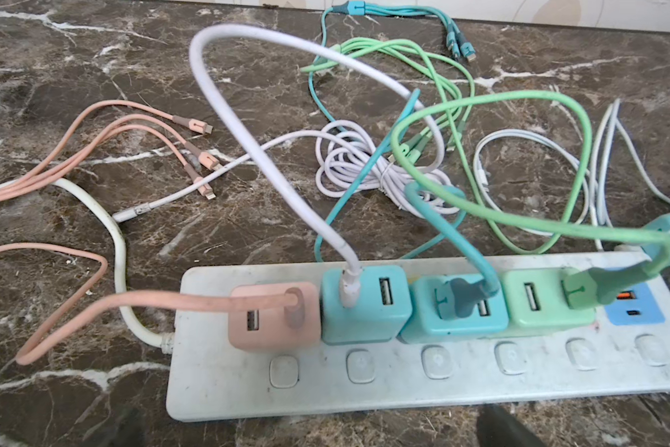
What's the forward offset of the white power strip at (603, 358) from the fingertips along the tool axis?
8 centimetres

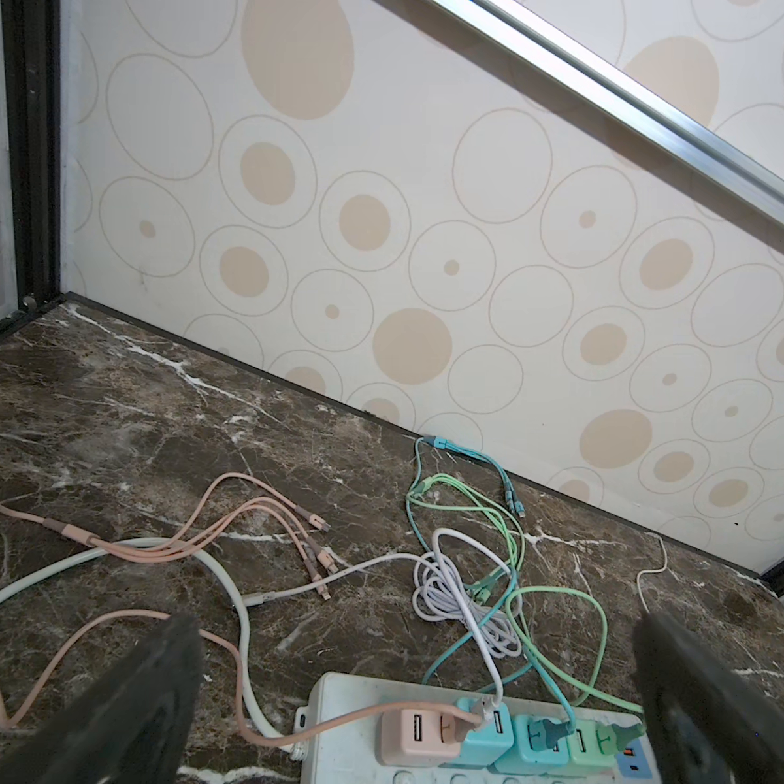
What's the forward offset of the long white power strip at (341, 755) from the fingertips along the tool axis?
9 centimetres

